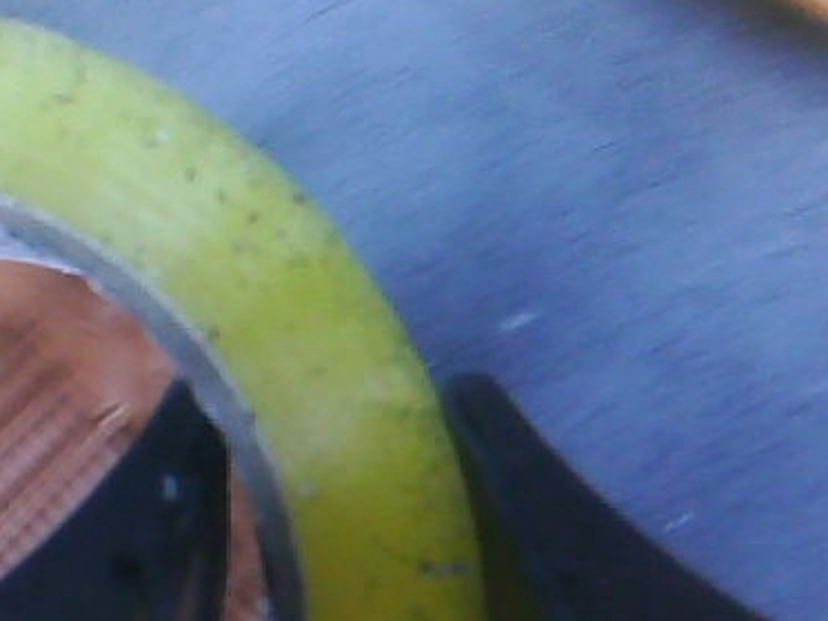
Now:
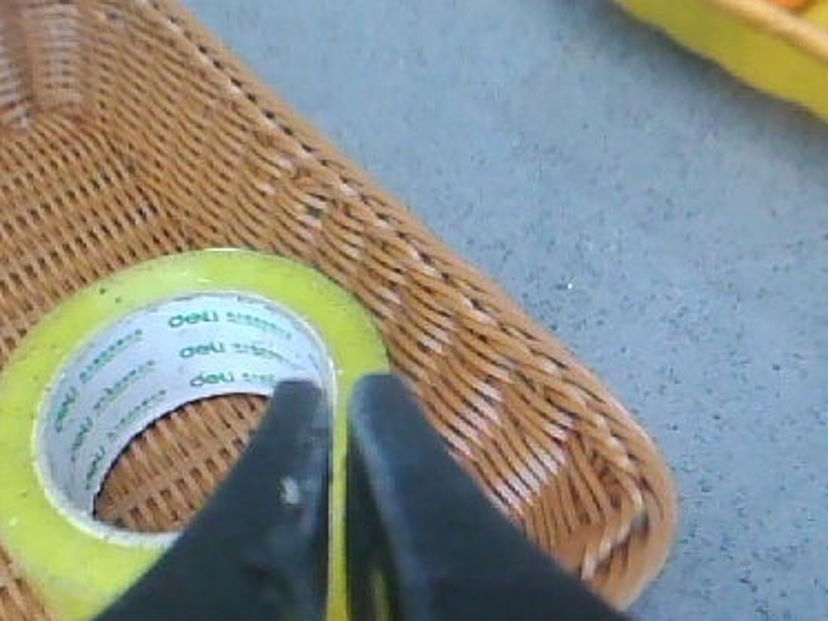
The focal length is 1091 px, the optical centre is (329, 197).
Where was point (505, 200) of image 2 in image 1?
[421, 196]
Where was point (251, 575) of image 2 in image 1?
on the gripper
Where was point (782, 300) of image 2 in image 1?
[784, 306]
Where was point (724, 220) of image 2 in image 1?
[702, 187]
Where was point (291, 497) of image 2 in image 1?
on the gripper
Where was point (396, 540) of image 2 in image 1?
on the gripper
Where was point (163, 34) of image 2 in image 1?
out of view
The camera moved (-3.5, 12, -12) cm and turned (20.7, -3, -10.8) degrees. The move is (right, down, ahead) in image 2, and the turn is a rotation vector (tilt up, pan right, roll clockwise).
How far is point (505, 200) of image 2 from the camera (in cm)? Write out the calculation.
Same point in image 1: (421, 196)
Lens distortion: small
Corrected for the turn = (421, 196) rotated by (-20.7, 3, 10.8) degrees = (447, 632)
Parallax in y = 632 - 200 = 432 px
Pixels from centre = 632 - 197 = 435 px
Depth = (focal length × move down - pixels from centre × move ahead) / parallax = (1091 × 12 - 435 × (-12)) / 432 = (13092 - (-5220)) / 432 = 18312 / 432 = 42.4 cm
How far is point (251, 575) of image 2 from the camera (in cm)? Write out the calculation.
Same point in image 1: it moves with the camera, so can't triangulate
Depth by eye ≈ 7.2 cm
